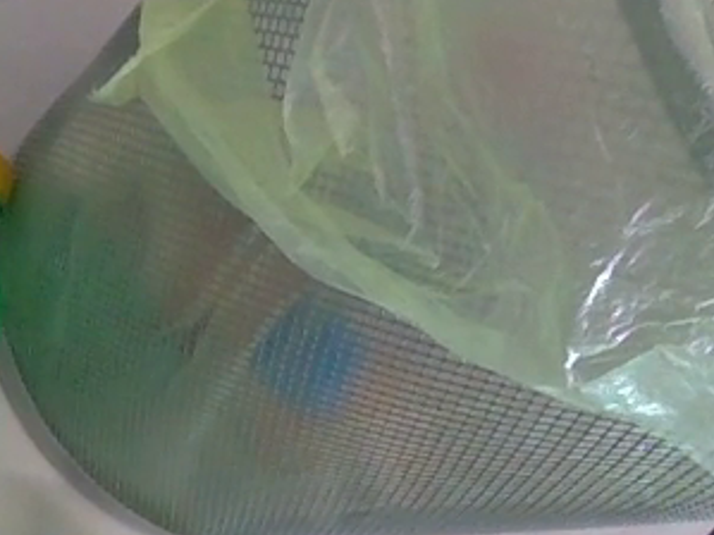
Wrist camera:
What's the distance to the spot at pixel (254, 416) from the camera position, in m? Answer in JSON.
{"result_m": 0.262}
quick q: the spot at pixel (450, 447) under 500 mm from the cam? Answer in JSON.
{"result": true}
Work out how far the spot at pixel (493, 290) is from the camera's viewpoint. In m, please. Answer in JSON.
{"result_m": 0.167}
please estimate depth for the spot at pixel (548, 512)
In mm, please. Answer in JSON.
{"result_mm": 244}
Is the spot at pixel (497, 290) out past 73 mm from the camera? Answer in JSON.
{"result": true}
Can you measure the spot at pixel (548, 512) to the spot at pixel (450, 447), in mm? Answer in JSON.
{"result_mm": 36}
